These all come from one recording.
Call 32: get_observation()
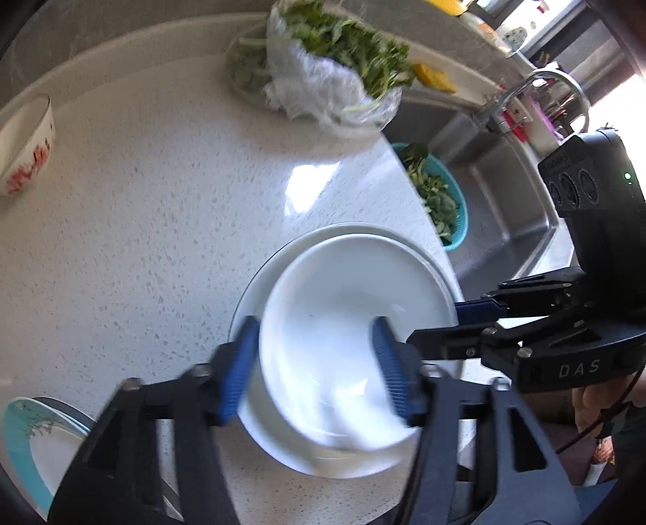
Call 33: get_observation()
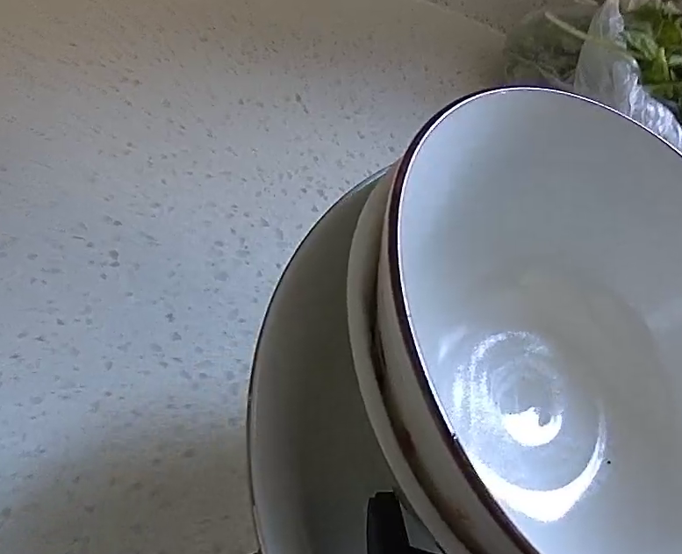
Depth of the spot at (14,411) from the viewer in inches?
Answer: ~5.1 in
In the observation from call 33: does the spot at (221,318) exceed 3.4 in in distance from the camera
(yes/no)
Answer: yes
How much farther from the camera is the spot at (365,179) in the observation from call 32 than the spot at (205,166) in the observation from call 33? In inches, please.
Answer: 1.2 in
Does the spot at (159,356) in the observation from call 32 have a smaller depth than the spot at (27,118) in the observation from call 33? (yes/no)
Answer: yes
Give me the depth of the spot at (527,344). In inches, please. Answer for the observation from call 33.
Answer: ~5.1 in
